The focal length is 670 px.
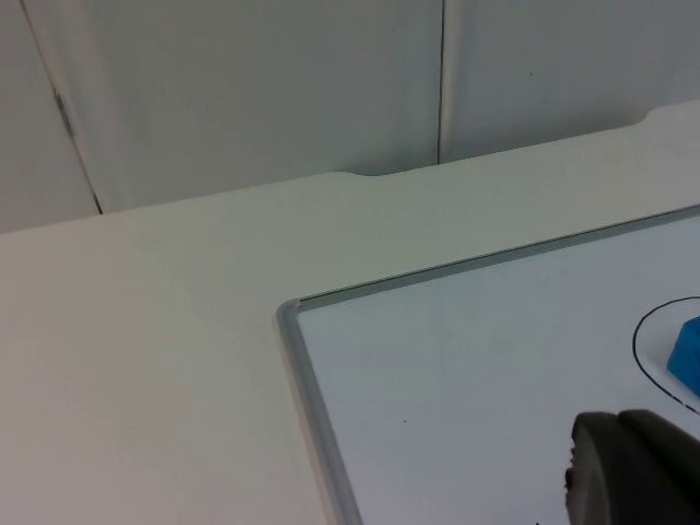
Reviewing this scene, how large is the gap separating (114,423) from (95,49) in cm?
34.1

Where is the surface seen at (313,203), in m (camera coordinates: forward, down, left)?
(0.734, -0.077, 0.045)

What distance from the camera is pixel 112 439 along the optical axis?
0.496 metres

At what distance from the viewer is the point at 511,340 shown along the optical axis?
55.5 cm

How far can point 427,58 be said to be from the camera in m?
0.742

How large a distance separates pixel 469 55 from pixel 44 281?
0.508m

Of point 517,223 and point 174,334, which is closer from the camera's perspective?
point 174,334

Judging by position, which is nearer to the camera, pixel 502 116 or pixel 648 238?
pixel 648 238

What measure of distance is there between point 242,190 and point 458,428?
39.7cm

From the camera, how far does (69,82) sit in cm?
63.0

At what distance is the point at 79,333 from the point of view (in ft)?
1.924

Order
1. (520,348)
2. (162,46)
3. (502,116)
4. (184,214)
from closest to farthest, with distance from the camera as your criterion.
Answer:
(520,348)
(162,46)
(184,214)
(502,116)

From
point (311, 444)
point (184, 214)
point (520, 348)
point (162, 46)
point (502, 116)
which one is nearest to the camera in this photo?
point (311, 444)

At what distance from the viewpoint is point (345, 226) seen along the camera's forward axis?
69.7 cm

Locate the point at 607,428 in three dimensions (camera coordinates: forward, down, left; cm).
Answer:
(10.9, 2.5, -4.1)

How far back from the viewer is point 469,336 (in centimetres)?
56.1

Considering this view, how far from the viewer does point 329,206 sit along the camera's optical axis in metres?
0.729

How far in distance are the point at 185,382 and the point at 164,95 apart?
299 mm

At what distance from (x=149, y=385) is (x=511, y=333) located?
298 millimetres

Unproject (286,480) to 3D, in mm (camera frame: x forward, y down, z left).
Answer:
(461, 141, 47)

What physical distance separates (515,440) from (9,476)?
357mm

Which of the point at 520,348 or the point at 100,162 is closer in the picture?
the point at 520,348

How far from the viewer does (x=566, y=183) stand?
2.439 ft
